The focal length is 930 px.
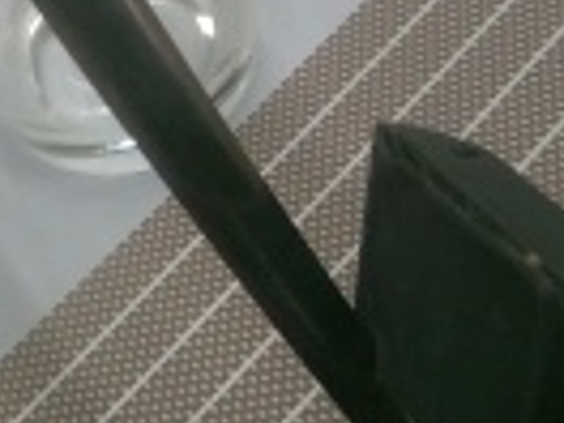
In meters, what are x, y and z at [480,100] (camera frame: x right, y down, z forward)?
(0.040, -0.024, 0.210)

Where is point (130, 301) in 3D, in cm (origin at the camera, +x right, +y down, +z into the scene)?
(-3.2, 1.9, 19.5)

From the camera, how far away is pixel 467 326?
0.088 m

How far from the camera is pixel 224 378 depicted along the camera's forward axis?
187 millimetres

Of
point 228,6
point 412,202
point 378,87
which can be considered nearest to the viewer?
point 412,202

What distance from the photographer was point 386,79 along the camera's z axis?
8.41 inches

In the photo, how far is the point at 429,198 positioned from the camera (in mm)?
93

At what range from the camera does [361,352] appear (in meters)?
0.101

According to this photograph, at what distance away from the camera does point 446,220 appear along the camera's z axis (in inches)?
3.56

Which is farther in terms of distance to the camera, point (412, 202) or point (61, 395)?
point (61, 395)

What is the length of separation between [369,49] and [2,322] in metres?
0.102

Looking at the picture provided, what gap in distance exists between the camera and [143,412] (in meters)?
0.185

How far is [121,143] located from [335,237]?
49mm

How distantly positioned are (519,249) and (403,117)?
0.130m

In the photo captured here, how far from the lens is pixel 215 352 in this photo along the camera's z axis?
0.622ft

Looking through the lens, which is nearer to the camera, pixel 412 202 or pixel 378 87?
pixel 412 202

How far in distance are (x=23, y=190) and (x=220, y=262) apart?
0.049 metres
